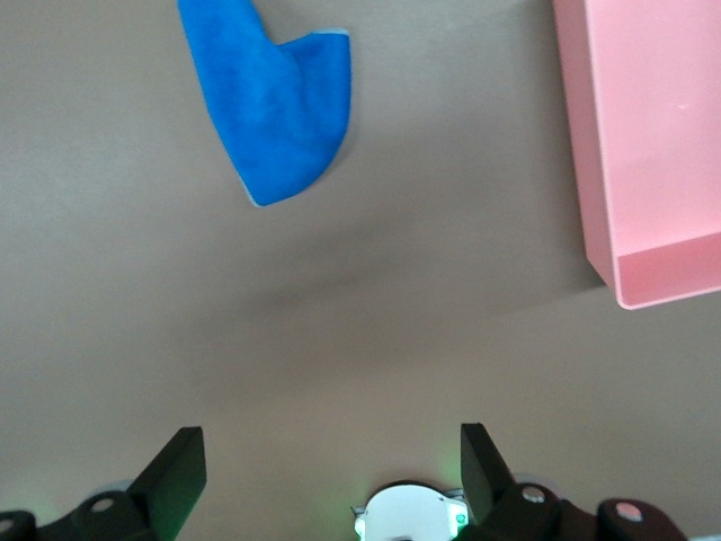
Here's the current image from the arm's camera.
* **the surface at (364, 168) camera depth:** 0.503 m
* **nearest to cam (the surface at (441, 88)|the surface at (664, 326)):** the surface at (441, 88)
* **distance camera to the surface at (540, 25):** 0.430 m
* **measured depth of the surface at (581, 94):** 0.398 m
* **the surface at (648, 499) depth value:** 0.671 m
* **the surface at (91, 113) camera range:** 0.498 m
